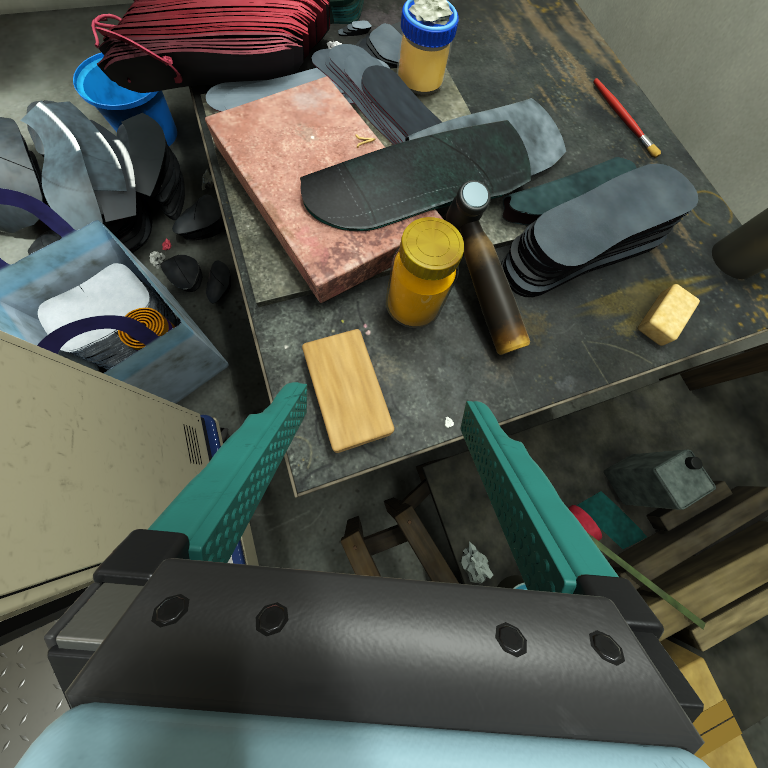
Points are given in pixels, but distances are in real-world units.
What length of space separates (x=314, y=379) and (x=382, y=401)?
6.7cm

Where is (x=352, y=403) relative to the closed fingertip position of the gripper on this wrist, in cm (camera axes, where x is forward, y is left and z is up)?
(13.3, 3.0, -0.6)

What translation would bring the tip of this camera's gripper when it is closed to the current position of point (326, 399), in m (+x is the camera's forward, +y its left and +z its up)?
(0.132, 0.054, -0.003)

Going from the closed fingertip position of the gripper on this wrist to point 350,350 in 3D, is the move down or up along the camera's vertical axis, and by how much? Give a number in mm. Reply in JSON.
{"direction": "up", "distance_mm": 45}

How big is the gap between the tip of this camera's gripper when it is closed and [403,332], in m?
0.201

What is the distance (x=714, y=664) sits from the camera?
61.2 cm

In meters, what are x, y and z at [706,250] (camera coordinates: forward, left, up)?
(0.426, -0.425, 0.176)

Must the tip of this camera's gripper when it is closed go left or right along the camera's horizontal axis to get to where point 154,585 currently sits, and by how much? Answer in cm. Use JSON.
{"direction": "left", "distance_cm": 3.8}

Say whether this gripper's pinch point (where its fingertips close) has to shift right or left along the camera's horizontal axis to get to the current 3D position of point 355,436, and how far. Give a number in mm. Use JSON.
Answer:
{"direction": "left", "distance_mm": 27}

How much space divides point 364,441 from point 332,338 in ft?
0.345

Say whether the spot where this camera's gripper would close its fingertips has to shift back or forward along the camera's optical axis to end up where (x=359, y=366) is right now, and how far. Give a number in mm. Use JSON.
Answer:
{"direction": "forward", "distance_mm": 144}

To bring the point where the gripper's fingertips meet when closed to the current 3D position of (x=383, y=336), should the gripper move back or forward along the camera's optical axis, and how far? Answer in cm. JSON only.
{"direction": "forward", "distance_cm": 18.4}

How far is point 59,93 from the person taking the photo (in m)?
1.172

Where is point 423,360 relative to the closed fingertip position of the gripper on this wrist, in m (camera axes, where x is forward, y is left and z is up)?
(0.180, -0.042, 0.037)

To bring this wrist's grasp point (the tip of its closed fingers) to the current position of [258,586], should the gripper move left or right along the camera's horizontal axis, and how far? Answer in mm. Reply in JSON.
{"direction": "left", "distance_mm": 22}

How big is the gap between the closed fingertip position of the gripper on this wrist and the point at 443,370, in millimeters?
191

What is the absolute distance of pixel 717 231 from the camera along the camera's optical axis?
43.7 centimetres

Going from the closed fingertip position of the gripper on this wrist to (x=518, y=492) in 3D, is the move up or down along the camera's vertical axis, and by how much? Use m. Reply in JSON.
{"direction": "down", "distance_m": 0.022}

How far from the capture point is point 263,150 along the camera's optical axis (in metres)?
0.355

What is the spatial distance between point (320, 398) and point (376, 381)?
0.180 ft
